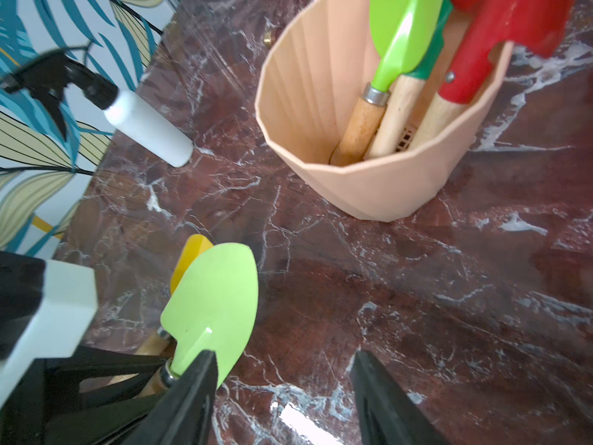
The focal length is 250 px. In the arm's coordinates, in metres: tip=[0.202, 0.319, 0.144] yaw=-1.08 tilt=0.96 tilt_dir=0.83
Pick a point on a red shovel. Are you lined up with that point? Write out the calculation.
Red shovel: pixel (529, 22)
Where the gripper would land, going straight down: (355, 352)
Offset right in the image ≈ 0.107 m
Offset up in the image ≈ 0.115 m
Image right, in the arm's axes = (cos(yaw), sin(yaw)) = (cos(-1.08), sin(-1.08)) = (0.471, -0.882)
Image up, in the arm's axes = (-sin(yaw), cos(yaw)) = (0.882, 0.471)
Move = offset right × image right + offset up × image up = 0.107 × (0.471, -0.882) + 0.115 × (0.882, 0.471) = (0.152, -0.040) m
Goal = tip + move = (0.202, 0.319) + (0.152, -0.040) = (0.354, 0.279) m
Length of the move = √(0.152² + (-0.040)²) = 0.157 m
Lined up (within 0.02 m)? 0.157 ≥ 0.02, so no
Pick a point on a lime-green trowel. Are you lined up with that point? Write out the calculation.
Lime-green trowel: pixel (211, 309)
Where the gripper would land, going straight down: (355, 352)
Offset right in the image ≈ -0.079 m
Offset up in the image ≈ 0.026 m
Image right, in the arm's axes = (cos(yaw), sin(yaw)) = (cos(-1.08), sin(-1.08)) = (0.471, -0.882)
Image up, in the arm's axes = (-sin(yaw), cos(yaw)) = (0.882, 0.471)
Move = offset right × image right + offset up × image up = -0.079 × (0.471, -0.882) + 0.026 × (0.882, 0.471) = (-0.014, 0.082) m
Goal = tip + move = (0.202, 0.319) + (-0.014, 0.082) = (0.188, 0.401) m
Length of the move = √((-0.014)² + 0.082²) = 0.083 m
Lined up (within 0.02 m)? 0.083 ≥ 0.02, so no
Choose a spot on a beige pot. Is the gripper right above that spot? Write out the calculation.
Beige pot: pixel (323, 58)
Where the gripper would land, going straight down: (355, 352)
Offset right in the image ≈ 0.015 m, ignoring height (the point only appears left of the landing spot because of the viewpoint)
Offset up in the image ≈ 0.203 m
Image right, in the arm's axes = (cos(yaw), sin(yaw)) = (cos(-1.08), sin(-1.08)) = (0.471, -0.882)
Image up, in the arm's axes = (-sin(yaw), cos(yaw)) = (0.882, 0.471)
Move = offset right × image right + offset up × image up = 0.015 × (0.471, -0.882) + 0.203 × (0.882, 0.471) = (0.186, 0.082) m
Goal = tip + move = (0.202, 0.319) + (0.186, 0.082) = (0.388, 0.401) m
Length of the move = √(0.186² + 0.082²) = 0.203 m
Lined up (within 0.02 m)? 0.203 ≥ 0.02, so no
